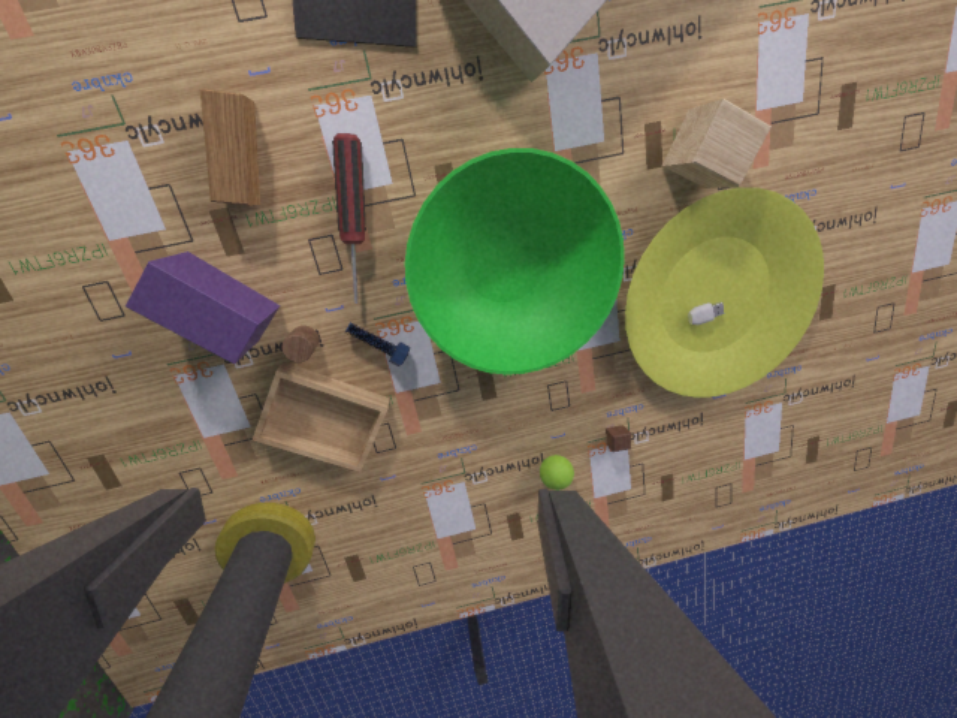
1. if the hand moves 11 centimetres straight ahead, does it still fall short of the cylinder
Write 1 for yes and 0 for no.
1
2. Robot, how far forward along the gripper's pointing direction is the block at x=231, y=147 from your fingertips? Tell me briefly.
Approximately 25.4 centimetres.
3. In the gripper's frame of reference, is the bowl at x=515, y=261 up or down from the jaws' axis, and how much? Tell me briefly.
Approximately 2.5 centimetres up.
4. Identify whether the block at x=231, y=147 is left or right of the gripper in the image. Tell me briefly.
It's left for the block at x=231, y=147.
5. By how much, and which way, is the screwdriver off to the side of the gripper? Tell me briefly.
It's 7.6 centimetres left.
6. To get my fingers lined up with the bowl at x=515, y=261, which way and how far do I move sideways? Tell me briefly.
Something like 5.3 centimetres right.
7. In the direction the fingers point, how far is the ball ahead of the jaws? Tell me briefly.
It's 30.2 centimetres.
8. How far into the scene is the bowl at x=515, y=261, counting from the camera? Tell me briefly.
That's 39.3 centimetres.
